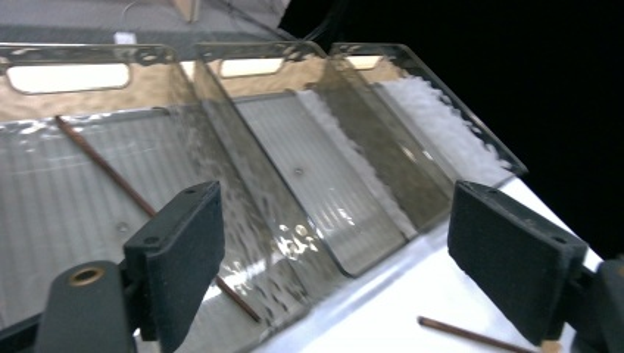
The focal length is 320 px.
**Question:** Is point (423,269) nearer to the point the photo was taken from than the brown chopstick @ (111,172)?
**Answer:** No.

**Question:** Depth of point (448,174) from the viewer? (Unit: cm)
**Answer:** The depth is 46.2 centimeters.

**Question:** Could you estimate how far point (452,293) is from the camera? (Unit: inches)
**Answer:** 13.4 inches.

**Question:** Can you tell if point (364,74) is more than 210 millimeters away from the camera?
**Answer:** Yes.

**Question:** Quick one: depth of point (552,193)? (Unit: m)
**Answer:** Depth: 1.008 meters.

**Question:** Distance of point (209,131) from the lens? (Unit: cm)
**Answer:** 25.7 centimeters from the camera.

